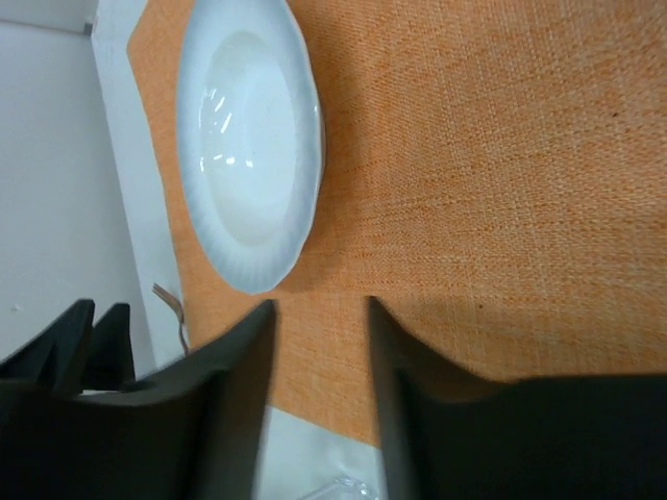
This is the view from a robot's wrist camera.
Prompt: The plate at 248,146 from the spot at pixel 339,323, distance? Tell me briefly.
Response: It's about 5.4 inches.

Prompt: The spot at pixel 69,69 farther than the spot at pixel 236,367 by? Tell me briefly.
Response: Depth difference is 24.3 inches.

Prompt: Depth to the spot at pixel 518,31, please. Tell me briefly.
Response: Roughly 5.5 inches.

Prompt: Which is closer: the spot at pixel 53,310, the spot at pixel 236,171? Tell me briefly.
Response: The closer one is the spot at pixel 236,171.

